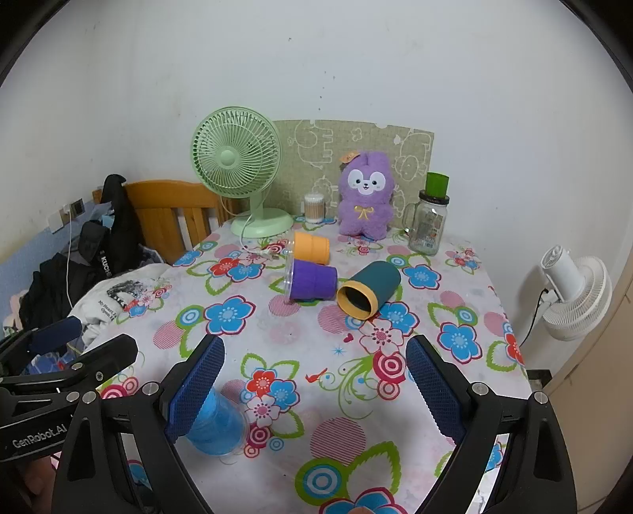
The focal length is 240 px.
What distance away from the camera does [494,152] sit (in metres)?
0.466

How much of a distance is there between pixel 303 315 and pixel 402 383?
0.181m

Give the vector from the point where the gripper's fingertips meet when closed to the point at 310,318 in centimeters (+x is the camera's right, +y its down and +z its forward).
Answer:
(-0.7, 3.7, 24.1)

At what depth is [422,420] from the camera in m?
0.223

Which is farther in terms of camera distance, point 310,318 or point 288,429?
point 310,318

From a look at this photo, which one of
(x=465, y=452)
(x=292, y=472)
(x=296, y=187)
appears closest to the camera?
(x=465, y=452)

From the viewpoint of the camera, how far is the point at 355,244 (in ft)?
1.857

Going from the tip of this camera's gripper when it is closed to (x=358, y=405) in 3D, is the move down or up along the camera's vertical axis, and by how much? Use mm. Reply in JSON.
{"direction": "down", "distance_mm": 120}

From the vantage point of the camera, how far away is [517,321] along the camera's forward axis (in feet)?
2.289

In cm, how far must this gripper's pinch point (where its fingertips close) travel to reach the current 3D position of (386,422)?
18.4

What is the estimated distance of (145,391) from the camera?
0.063 metres

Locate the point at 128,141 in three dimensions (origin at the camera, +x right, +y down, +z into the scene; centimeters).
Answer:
(-79.3, -54.7, 69.9)

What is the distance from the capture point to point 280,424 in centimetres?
22.8

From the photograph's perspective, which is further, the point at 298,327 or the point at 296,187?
the point at 296,187

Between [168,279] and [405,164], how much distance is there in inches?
24.91

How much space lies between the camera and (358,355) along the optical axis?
0.310m

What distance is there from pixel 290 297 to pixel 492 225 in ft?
2.035

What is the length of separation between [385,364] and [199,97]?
0.865 m

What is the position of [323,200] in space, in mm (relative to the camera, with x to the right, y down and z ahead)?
(23, -191, 647)

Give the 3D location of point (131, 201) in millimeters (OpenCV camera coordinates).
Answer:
(-806, -301, 815)

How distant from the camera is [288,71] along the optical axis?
49.1cm

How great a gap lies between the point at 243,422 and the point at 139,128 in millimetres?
1054

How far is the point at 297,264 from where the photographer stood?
1.209 feet

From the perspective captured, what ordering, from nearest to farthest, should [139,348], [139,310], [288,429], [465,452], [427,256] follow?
1. [465,452]
2. [288,429]
3. [139,348]
4. [139,310]
5. [427,256]

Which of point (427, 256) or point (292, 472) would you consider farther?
point (427, 256)

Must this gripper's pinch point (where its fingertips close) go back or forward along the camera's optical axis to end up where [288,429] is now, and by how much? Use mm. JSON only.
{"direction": "forward", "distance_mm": 94}

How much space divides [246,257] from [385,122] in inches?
18.91
